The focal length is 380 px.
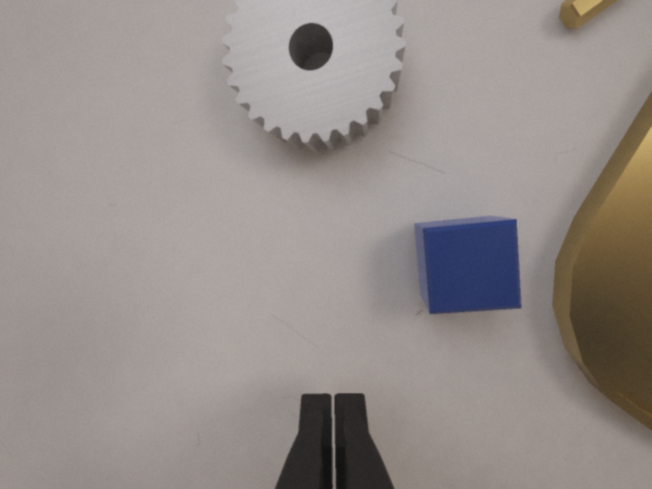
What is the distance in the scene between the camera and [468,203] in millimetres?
116

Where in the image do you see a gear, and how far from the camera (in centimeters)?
[323,89], 9.8 centimeters

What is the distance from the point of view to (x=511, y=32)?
0.109m

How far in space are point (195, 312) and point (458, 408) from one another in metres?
0.095

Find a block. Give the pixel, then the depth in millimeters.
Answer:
[468, 264], 96 millimeters

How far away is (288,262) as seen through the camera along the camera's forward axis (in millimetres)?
125

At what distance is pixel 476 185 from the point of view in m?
0.115

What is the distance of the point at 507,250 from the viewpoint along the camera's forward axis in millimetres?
94

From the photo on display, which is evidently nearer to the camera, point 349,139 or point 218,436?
point 349,139

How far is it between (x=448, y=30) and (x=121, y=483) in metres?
0.195

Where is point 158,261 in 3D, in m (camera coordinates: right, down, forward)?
(-0.059, 0.006, 0.131)

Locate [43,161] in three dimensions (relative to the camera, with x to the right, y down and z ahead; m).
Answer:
(-0.100, -0.029, 0.132)

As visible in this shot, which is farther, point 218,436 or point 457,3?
point 218,436

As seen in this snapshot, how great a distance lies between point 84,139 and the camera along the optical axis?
0.129 metres

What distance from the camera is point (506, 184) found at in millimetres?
114

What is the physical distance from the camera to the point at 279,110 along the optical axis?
100 millimetres

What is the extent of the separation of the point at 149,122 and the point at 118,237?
41 mm

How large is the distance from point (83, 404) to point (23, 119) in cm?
10.5
